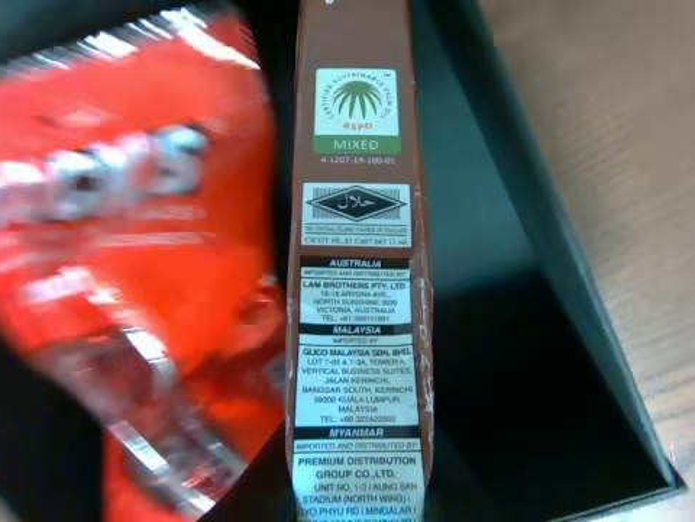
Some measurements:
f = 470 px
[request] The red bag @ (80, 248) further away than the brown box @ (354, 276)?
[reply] yes
